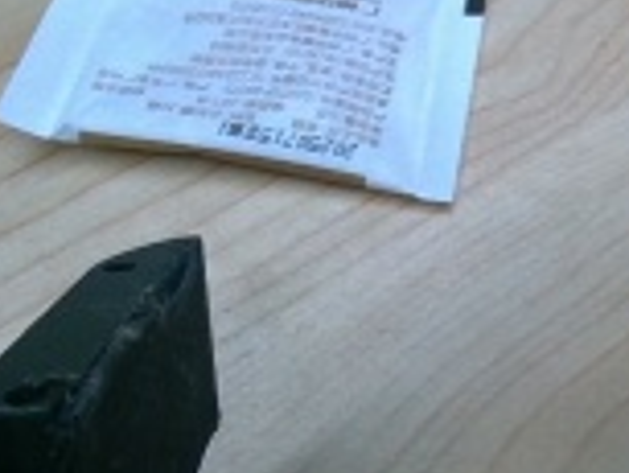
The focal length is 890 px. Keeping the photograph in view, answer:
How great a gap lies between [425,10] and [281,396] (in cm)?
7.2

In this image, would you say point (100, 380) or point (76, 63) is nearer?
point (100, 380)

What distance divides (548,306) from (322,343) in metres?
0.032

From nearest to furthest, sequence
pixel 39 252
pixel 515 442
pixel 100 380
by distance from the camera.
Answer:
pixel 100 380 → pixel 515 442 → pixel 39 252

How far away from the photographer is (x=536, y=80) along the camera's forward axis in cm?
14.2

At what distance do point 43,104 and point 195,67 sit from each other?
0.024 m

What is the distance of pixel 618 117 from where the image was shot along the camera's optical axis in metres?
0.137

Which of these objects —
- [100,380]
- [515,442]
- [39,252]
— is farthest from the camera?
[39,252]

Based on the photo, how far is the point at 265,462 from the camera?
0.112 meters

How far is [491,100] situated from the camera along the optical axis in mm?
141

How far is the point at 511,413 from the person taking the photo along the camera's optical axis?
4.43 inches

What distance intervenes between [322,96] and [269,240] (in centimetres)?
2.6

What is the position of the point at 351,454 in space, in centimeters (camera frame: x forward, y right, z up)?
(11.2, 0.5, -2.8)

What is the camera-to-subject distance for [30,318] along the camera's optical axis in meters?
0.127

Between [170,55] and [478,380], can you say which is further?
[170,55]

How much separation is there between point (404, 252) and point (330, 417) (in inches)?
1.06

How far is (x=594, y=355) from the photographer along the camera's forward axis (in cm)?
11.5

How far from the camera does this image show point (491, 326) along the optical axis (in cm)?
11.9

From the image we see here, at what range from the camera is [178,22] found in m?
0.153

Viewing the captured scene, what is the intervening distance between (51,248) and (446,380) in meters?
0.059

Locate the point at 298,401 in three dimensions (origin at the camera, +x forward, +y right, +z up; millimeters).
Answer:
(116, -2, -22)

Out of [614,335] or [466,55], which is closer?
[614,335]

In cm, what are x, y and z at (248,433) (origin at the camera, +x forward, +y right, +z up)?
(11.5, -0.8, -2.5)
